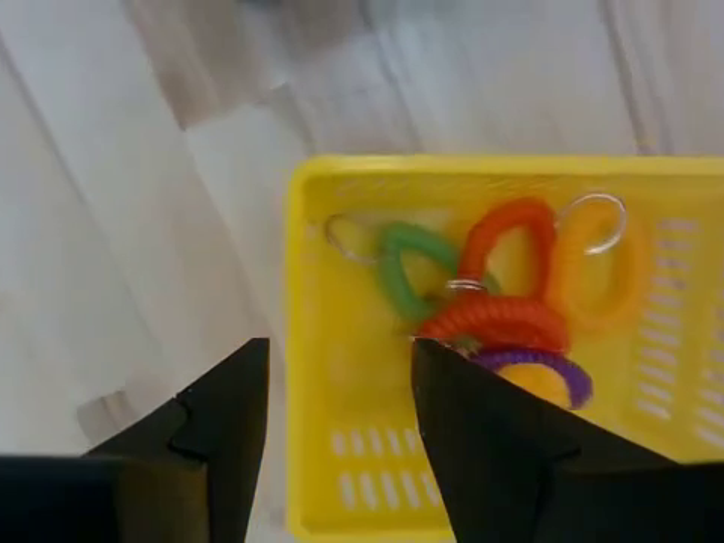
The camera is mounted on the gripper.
Would moving right or moving left take the gripper away from the orange coil at pixel (510,322)?
(A) right
(B) left
(B)
Seen from the wrist camera, is moving the yellow bin at pixel (681,368) toward the orange coil at pixel (510,322) a move to the right or to the left?
(A) left
(B) right
(A)
